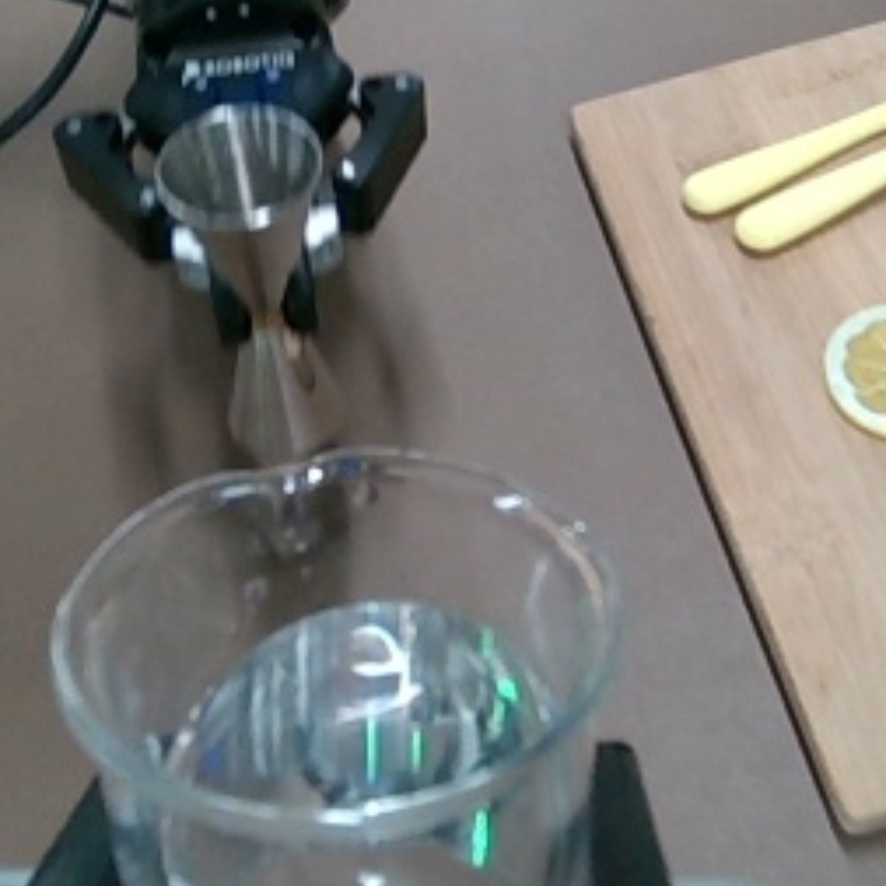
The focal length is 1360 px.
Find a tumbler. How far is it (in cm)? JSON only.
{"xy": [341, 775], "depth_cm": 14.3}
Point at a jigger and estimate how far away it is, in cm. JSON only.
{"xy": [260, 229], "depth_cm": 39.1}
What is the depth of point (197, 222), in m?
0.397
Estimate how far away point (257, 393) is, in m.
0.461
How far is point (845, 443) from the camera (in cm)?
48.3
